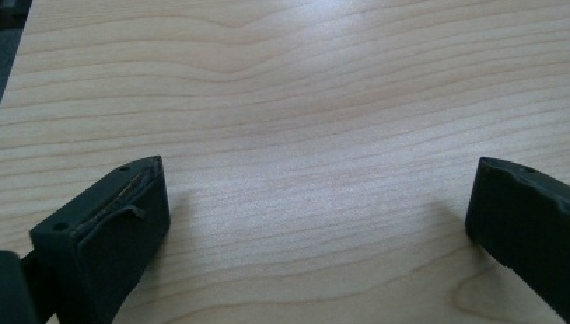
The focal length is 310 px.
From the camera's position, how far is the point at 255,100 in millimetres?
116

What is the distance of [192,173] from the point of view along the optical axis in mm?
104

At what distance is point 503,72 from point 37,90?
18.5 cm

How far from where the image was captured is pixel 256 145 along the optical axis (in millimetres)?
108

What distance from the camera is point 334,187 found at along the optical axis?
3.99 inches

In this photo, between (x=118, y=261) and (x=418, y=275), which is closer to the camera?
(x=118, y=261)

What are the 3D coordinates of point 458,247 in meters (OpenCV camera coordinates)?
(0.054, 0.026, 0.093)

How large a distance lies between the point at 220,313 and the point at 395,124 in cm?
8.6

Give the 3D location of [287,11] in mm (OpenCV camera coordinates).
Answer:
(1, -67, 135)

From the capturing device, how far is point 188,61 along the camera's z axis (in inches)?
4.88

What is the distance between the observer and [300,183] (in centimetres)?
10.2

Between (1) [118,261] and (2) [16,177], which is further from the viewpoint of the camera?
(2) [16,177]

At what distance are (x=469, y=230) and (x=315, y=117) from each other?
0.06 metres

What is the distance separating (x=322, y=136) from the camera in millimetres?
109

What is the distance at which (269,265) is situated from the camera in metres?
0.09

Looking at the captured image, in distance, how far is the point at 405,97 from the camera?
116 mm

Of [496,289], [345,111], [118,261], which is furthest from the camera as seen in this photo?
[345,111]

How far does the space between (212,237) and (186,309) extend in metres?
0.02

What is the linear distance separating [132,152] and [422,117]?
0.11m

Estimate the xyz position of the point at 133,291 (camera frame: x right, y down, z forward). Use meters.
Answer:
(-0.044, 0.038, 0.089)

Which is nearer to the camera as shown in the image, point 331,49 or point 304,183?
point 304,183

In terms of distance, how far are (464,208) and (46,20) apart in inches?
7.30

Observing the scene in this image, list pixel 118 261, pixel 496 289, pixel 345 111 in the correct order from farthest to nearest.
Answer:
pixel 345 111, pixel 496 289, pixel 118 261
